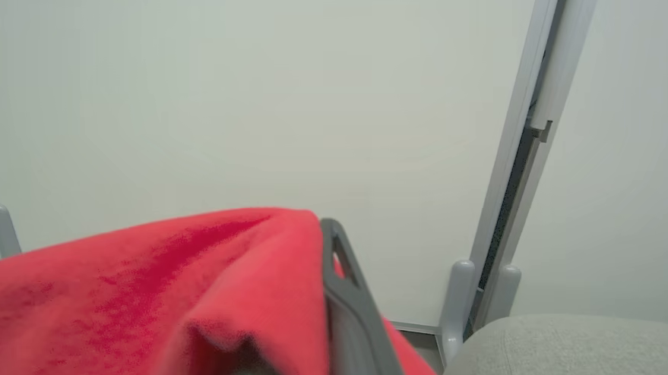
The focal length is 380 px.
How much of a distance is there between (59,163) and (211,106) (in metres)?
0.341

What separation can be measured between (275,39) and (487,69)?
31.6cm

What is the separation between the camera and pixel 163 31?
58.0 cm

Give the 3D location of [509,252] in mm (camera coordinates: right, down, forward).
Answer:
(310, 116, 660)

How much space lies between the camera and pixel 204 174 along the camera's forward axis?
0.663 metres

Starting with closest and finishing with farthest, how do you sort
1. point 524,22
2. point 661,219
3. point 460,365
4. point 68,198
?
point 460,365
point 524,22
point 661,219
point 68,198

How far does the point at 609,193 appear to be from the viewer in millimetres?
600

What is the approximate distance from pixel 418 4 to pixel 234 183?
40.7 centimetres

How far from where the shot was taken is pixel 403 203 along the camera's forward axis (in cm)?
64.6

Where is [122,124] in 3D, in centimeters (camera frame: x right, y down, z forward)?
(-37.2, -11.2, 64.3)

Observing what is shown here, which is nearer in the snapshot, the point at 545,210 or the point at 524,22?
the point at 524,22

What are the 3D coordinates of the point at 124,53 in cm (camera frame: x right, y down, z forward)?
(-34.1, -21.8, 59.8)

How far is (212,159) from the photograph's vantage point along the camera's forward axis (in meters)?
0.650

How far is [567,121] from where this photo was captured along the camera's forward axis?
1.868ft

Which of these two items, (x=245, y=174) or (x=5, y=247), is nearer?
(x=245, y=174)

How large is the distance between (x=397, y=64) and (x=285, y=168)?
0.801ft

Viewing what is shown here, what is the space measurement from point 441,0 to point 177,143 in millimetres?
474

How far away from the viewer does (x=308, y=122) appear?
0.611 metres

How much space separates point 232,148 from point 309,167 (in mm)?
136

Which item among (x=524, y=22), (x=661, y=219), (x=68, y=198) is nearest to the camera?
(x=524, y=22)

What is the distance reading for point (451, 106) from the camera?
58.0cm

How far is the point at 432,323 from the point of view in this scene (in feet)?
2.413

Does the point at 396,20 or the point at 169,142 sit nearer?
the point at 396,20
